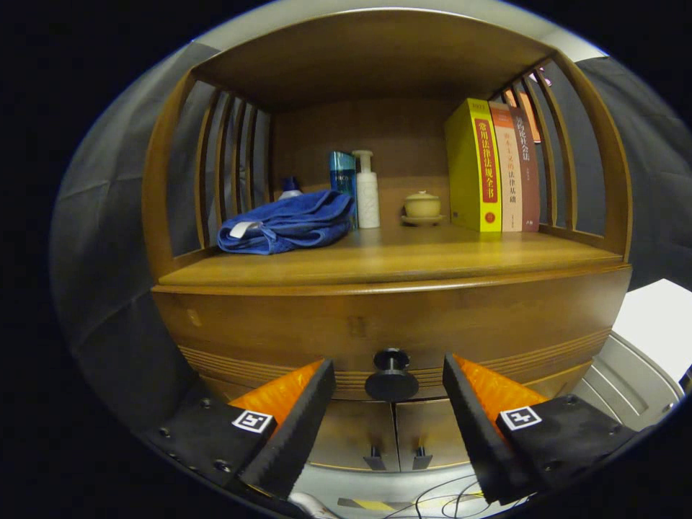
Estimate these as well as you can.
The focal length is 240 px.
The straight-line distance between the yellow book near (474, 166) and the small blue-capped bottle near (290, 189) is 37.3 cm.
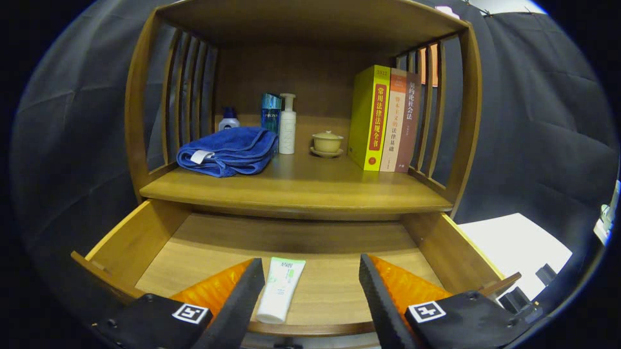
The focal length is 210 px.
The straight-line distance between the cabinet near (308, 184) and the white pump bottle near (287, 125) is 26.0 cm.
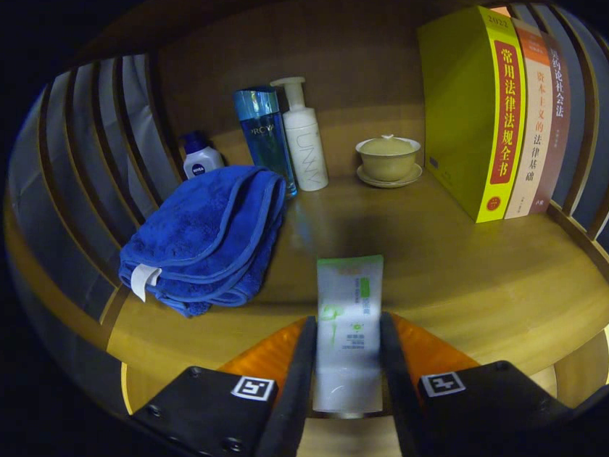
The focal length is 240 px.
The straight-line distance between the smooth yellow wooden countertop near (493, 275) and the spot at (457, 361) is 12.3 cm.
